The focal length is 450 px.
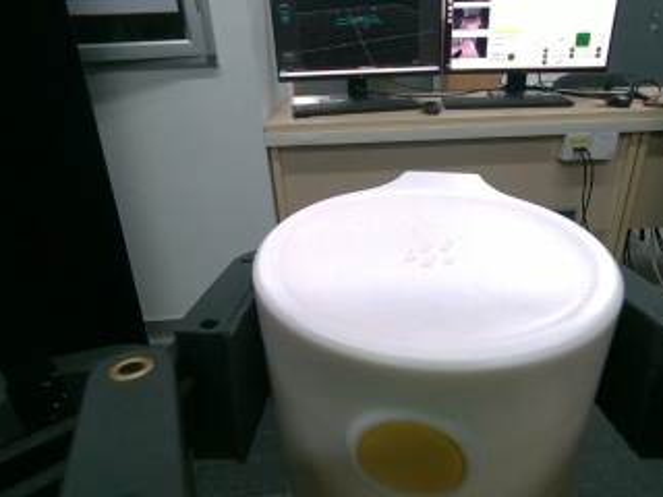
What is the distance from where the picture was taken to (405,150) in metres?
1.336

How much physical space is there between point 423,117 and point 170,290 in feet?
3.200

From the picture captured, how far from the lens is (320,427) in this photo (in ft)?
0.224

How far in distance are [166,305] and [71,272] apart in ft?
1.086

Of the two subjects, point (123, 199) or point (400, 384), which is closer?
point (400, 384)

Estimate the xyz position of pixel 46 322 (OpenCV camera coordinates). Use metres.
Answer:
(-0.794, 0.207, 1.329)

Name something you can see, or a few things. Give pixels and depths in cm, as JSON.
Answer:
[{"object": "white container", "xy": [438, 342], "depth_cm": 5.9}]

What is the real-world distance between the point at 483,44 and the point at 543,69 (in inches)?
9.49

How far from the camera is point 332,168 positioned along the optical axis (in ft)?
4.459

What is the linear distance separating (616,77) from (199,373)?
199.3 cm

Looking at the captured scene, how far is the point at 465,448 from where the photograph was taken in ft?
0.199

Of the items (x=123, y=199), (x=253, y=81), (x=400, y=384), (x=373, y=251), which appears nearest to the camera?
(x=400, y=384)

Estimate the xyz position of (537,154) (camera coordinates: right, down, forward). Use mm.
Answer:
(639, -292, 1340)

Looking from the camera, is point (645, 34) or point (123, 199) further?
point (645, 34)

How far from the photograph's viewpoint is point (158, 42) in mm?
1212

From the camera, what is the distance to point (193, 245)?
1446mm

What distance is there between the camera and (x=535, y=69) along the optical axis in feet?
5.050

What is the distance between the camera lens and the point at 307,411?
2.72 inches
